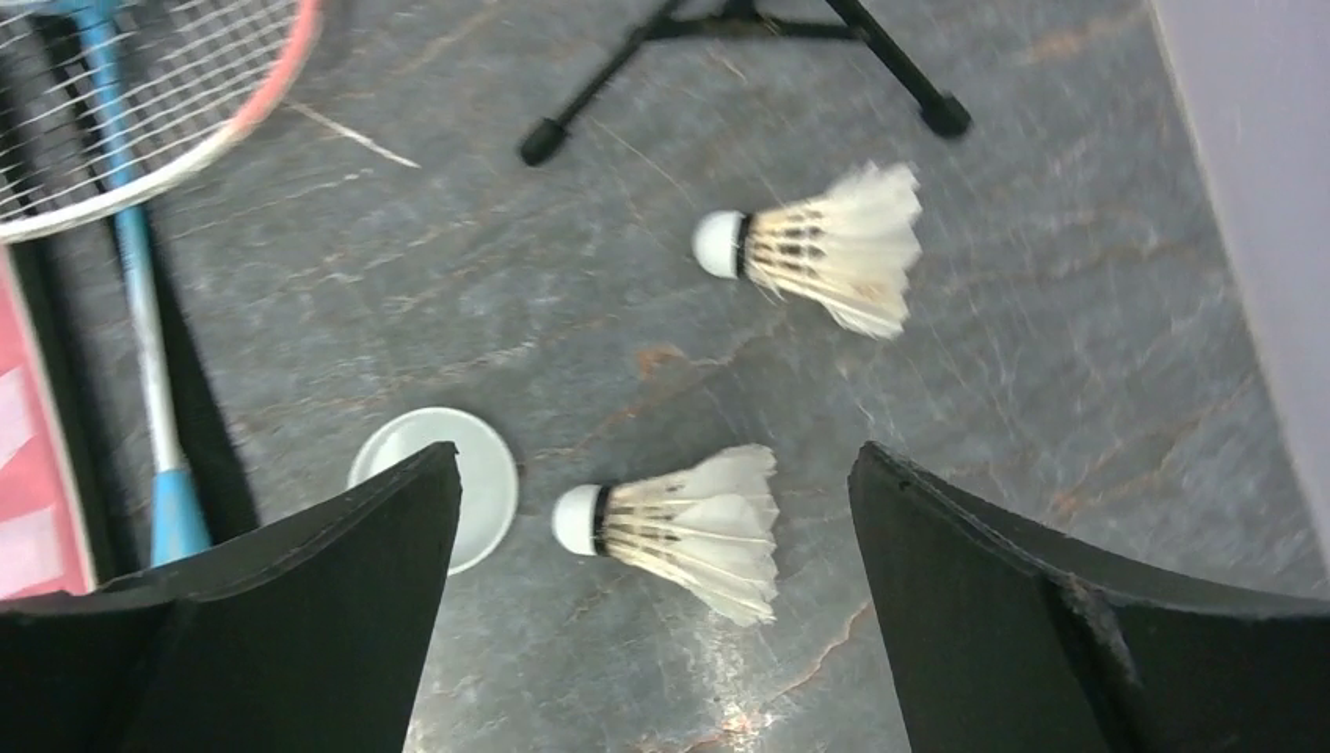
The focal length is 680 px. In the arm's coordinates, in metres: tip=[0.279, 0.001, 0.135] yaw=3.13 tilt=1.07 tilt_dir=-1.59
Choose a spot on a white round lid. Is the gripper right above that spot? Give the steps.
White round lid: at (491, 518)
Spot straight below the gripper: (655, 474)
Error right in the image ≈ -0.065 m
Error up in the image ≈ -0.017 m
Image right, in the arm's axes = (cos(yaw), sin(yaw)) = (cos(3.13), sin(3.13)) = (-1.000, 0.012)
Image up, in the arm's axes = (-sin(yaw), cos(yaw)) = (-0.012, -1.000)
Move = error right × image right + error up × image up = -0.065 × (-1.000, 0.012) + (-0.017) × (-0.012, -1.000) = (0.065, 0.016) m
New position = tip + move = (0.279, 0.001) + (0.065, 0.016) = (0.344, 0.017) m
Distance to move = √(0.065² + 0.016²) = 0.067 m
Lined up (within 0.02 m)? 0.067 ≥ 0.02, so no
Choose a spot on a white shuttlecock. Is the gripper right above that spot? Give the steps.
White shuttlecock: at (681, 524)
Spot straight below the gripper: (655, 474)
Error right in the image ≈ 0.009 m
Error up in the image ≈ -0.018 m
Image right, in the arm's axes = (cos(yaw), sin(yaw)) = (cos(3.13), sin(3.13)) = (-1.000, 0.012)
Image up, in the arm's axes = (-sin(yaw), cos(yaw)) = (-0.012, -1.000)
Move = error right × image right + error up × image up = 0.009 × (-1.000, 0.012) + (-0.018) × (-0.012, -1.000) = (-0.009, 0.018) m
New position = tip + move = (0.279, 0.001) + (-0.009, 0.018) = (0.270, 0.019) m
Distance to move = √((-0.009)² + 0.018²) = 0.02012 m
Lined up (within 0.02 m)? 0.02012 ≥ 0.02, so no
